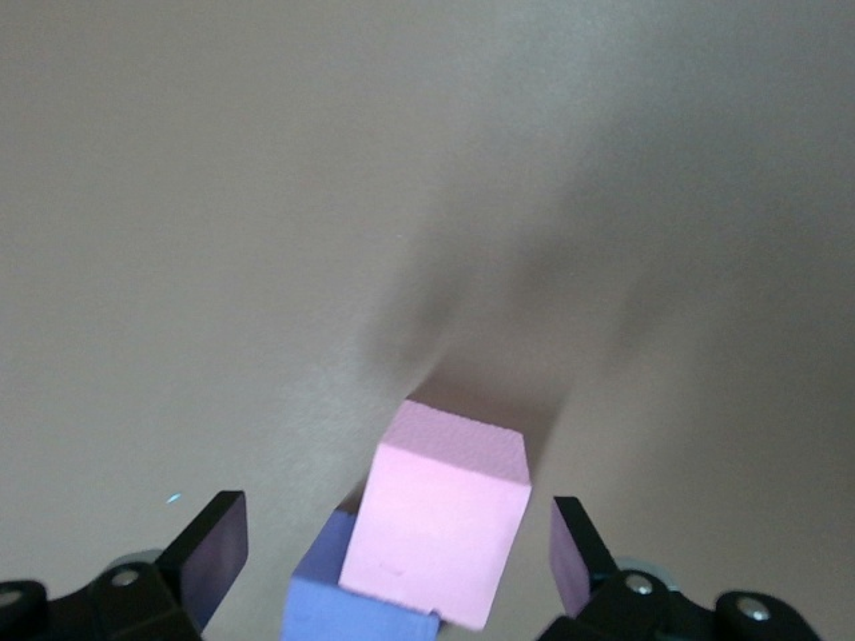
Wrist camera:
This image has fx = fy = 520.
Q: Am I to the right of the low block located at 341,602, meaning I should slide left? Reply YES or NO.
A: YES
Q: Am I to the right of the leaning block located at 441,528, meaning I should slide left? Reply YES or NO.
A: NO
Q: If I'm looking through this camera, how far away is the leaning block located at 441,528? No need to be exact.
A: 20 centimeters
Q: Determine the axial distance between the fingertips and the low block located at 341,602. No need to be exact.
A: 4 centimeters
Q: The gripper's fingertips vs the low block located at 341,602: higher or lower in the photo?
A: higher
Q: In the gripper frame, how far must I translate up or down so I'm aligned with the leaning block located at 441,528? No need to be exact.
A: down: 2 centimeters
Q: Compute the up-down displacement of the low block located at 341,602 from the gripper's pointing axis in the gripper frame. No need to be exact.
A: down: 5 centimeters
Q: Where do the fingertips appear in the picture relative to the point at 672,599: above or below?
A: above
